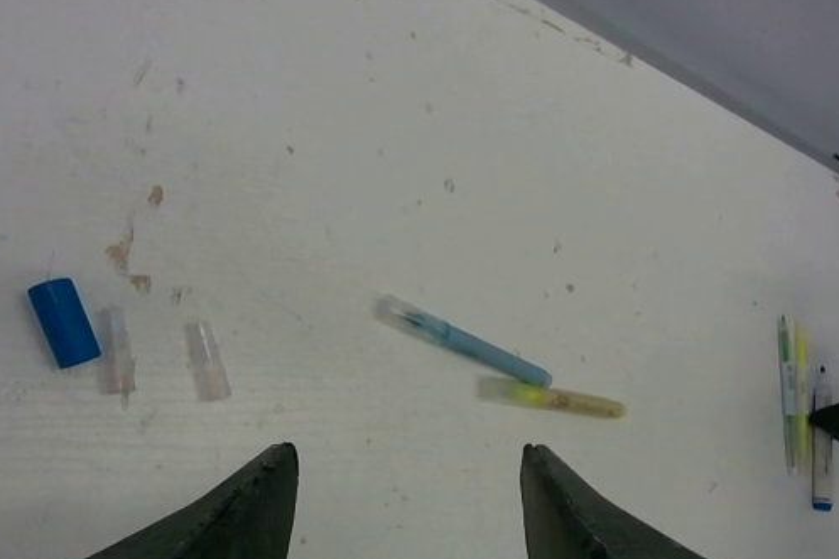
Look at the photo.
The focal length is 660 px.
depth of the stubby blue cap: 23 cm
the stubby blue cap horizontal offset from tool tip: 13 cm to the left
